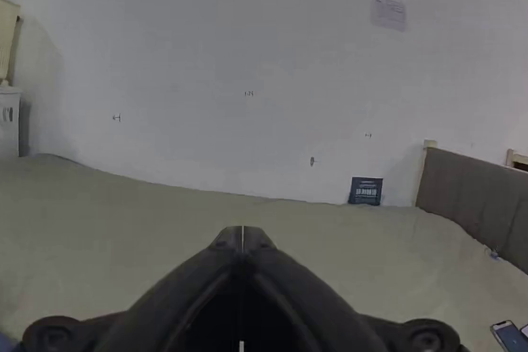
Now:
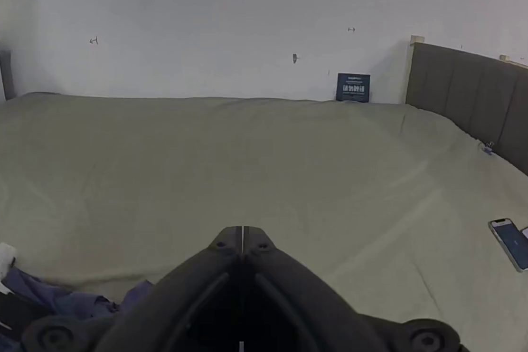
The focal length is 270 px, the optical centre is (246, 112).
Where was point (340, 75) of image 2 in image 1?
[354, 179]
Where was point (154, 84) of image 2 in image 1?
[172, 172]
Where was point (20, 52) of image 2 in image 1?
[41, 110]
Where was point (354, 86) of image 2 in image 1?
[367, 189]
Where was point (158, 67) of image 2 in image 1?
[178, 156]
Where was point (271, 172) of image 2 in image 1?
hidden
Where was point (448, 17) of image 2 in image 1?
[459, 118]
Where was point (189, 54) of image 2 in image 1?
[210, 147]
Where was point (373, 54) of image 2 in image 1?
[387, 158]
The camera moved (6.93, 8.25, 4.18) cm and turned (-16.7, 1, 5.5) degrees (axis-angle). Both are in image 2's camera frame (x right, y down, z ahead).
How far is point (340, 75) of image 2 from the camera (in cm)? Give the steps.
Match in image 1: (354, 179)
Lens distortion: too large to triangulate
Depth by eye ~ 125.1 cm
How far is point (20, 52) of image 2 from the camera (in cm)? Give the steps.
Match in image 1: (41, 110)
Lens distortion: too large to triangulate
Depth by eye ~ 116.8 cm
